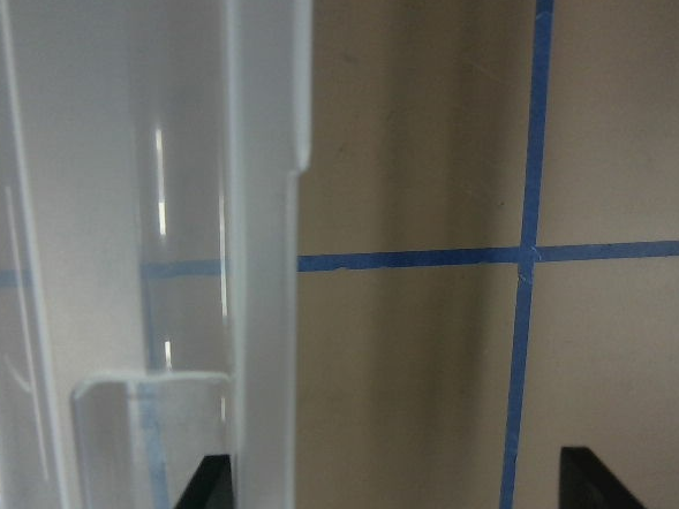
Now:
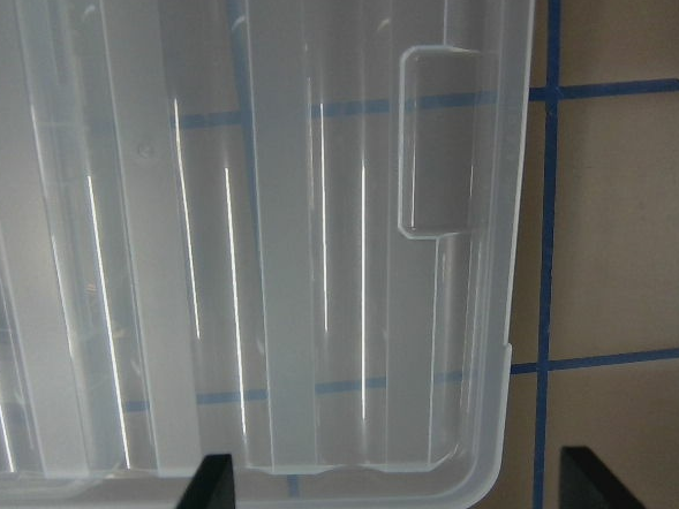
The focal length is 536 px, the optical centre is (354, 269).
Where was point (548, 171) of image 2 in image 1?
[517, 344]
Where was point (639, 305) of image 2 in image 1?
hidden
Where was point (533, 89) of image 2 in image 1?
[501, 248]
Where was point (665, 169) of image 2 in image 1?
[660, 345]
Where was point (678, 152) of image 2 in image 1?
[677, 326]
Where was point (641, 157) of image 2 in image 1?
[632, 330]
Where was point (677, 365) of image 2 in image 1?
out of view
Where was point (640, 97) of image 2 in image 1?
[636, 261]
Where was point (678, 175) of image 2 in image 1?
[675, 352]
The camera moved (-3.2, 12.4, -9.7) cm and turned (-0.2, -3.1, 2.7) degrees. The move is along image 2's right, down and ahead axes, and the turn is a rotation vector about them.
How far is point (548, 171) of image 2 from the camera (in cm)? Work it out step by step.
In image 1: (517, 344)
Lens distortion: small
Corrected for the turn = (517, 344) rotated by (0.2, 3.1, -2.7) degrees = (553, 335)
Parallax in y = 335 - 171 = 164 px
Pixels from centre = 335 - 269 = 66 px
Depth = (focal length * move down - pixels from centre * move ahead) / parallax = (536 * 12.4 - 66 * (-9.7)) / 164 = (6646.4 - (-640.2)) / 164 = 7286.6 / 164 = 44.4 cm
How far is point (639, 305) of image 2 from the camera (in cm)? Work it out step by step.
In image 1: hidden, so can't triangulate
Depth ≈ 48.2 cm
